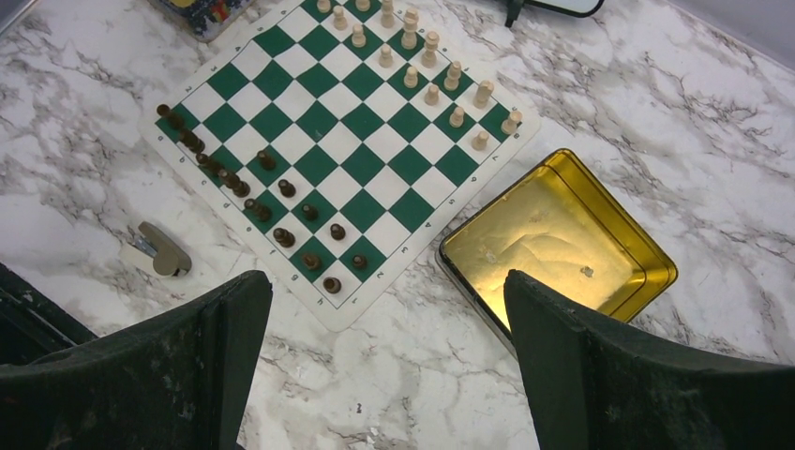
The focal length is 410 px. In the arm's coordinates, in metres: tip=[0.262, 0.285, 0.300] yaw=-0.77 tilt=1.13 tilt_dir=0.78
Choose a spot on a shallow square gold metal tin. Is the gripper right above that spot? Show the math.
Shallow square gold metal tin: pixel (553, 230)
Spot straight below the gripper: (386, 315)
Error right in the image ≈ 0.183 m
Error up in the image ≈ 0.090 m
Image right, in the arm's axes = (cos(yaw), sin(yaw)) = (cos(-0.77), sin(-0.77)) = (0.718, -0.696)
Image up, in the arm's axes = (-sin(yaw), cos(yaw)) = (0.696, 0.718)
Move = error right · image right + error up · image up = 0.183 · (0.718, -0.696) + 0.090 · (0.696, 0.718) = (0.194, -0.063) m
Goal = tip + move = (0.262, 0.285) + (0.194, -0.063) = (0.456, 0.222) m
Distance to move = √(0.194² + (-0.063)²) = 0.204 m
Lined up (within 0.02 m)? 0.204 ≥ 0.02, so no
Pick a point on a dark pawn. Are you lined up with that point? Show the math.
Dark pawn: pixel (255, 206)
Spot straight below the gripper: (386, 315)
Error right in the image ≈ -0.129 m
Error up in the image ≈ 0.105 m
Image right, in the arm's axes = (cos(yaw), sin(yaw)) = (cos(-0.77), sin(-0.77)) = (0.718, -0.696)
Image up, in the arm's axes = (-sin(yaw), cos(yaw)) = (0.696, 0.718)
Move = error right · image right + error up · image up = -0.129 · (0.718, -0.696) + 0.105 · (0.696, 0.718) = (-0.020, 0.165) m
Goal = tip + move = (0.262, 0.285) + (-0.020, 0.165) = (0.242, 0.450) m
Distance to move = √((-0.020)² + 0.165²) = 0.166 m
Lined up (within 0.02 m)? 0.166 ≥ 0.02, so no
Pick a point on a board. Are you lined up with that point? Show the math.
Board: pixel (296, 96)
Spot straight below the gripper: (386, 315)
Error right in the image ≈ -0.104 m
Error up in the image ≈ 0.248 m
Image right, in the arm's axes = (cos(yaw), sin(yaw)) = (cos(-0.77), sin(-0.77)) = (0.718, -0.696)
Image up, in the arm's axes = (-sin(yaw), cos(yaw)) = (0.696, 0.718)
Move = error right · image right + error up · image up = -0.104 · (0.718, -0.696) + 0.248 · (0.696, 0.718) = (0.098, 0.250) m
Goal = tip + move = (0.262, 0.285) + (0.098, 0.250) = (0.360, 0.535) m
Distance to move = √(0.098² + 0.250²) = 0.269 m
Lined up (within 0.02 m)? 0.269 ≥ 0.02, so no
